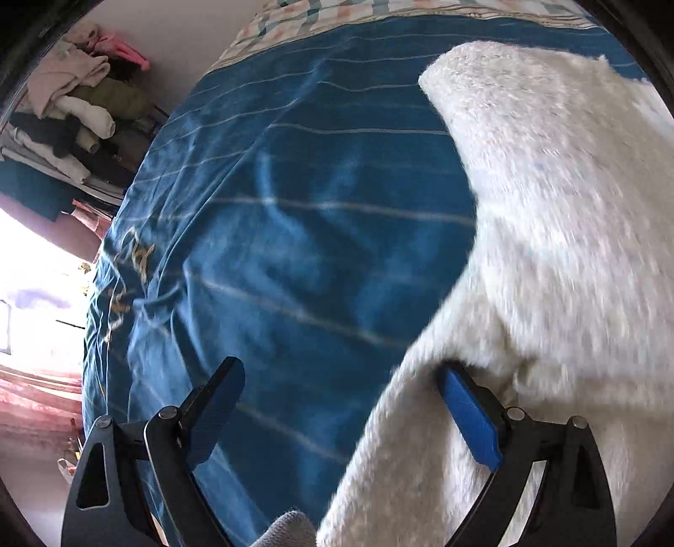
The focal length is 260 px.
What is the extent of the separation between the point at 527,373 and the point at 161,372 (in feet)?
0.861

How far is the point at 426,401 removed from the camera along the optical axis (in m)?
0.096

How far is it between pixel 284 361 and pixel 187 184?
0.764 ft

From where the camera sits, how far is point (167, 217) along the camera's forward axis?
23.8 cm

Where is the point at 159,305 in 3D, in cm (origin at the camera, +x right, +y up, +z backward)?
(-17.6, -2.1, -20.8)

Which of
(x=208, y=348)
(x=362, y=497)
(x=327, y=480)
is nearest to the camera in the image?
(x=362, y=497)

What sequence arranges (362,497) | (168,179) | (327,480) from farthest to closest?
(168,179) > (327,480) > (362,497)

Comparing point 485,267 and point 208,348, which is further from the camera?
point 208,348

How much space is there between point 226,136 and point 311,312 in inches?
9.05

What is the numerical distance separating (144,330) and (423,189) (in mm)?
283

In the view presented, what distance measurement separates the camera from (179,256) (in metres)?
0.206

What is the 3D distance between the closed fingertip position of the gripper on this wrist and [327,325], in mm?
15

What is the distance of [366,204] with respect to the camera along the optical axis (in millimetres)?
143

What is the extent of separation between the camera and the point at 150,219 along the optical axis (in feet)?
0.848

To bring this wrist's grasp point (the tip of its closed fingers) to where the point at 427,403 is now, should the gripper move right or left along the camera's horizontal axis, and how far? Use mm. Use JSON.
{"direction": "right", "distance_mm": 37}

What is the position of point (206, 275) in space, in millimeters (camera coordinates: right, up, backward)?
(-103, 7, -181)

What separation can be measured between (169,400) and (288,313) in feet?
0.478

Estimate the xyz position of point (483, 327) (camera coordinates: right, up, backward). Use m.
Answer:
(0.056, -0.017, -0.088)

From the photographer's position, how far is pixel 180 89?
84.9 cm

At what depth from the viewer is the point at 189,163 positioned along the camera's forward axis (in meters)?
0.250

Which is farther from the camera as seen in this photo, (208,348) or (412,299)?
(208,348)

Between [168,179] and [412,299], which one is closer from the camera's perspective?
[412,299]

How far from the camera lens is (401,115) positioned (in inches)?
5.93

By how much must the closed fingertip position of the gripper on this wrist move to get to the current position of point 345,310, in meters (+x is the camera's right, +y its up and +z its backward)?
(0.003, 0.021, -0.002)

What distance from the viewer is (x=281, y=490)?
11.5cm

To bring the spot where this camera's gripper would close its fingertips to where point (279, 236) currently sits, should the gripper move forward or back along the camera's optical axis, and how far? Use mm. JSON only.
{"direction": "forward", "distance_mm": 31}

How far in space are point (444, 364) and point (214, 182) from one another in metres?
0.239
